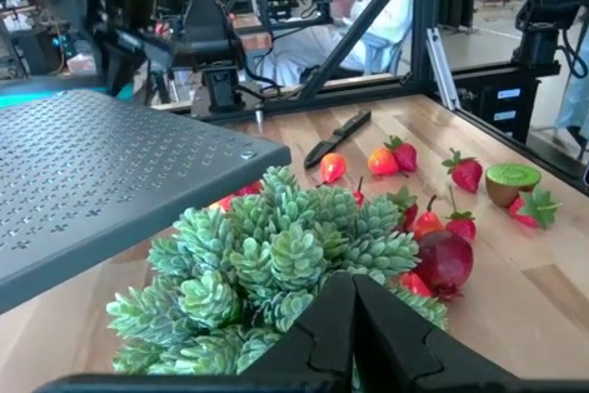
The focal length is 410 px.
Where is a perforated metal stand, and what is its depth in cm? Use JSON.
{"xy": [58, 177], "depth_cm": 24.4}
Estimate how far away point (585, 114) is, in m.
2.732
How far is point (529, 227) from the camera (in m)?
0.407
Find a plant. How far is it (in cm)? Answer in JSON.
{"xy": [246, 262], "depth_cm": 16.6}
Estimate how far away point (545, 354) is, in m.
0.283
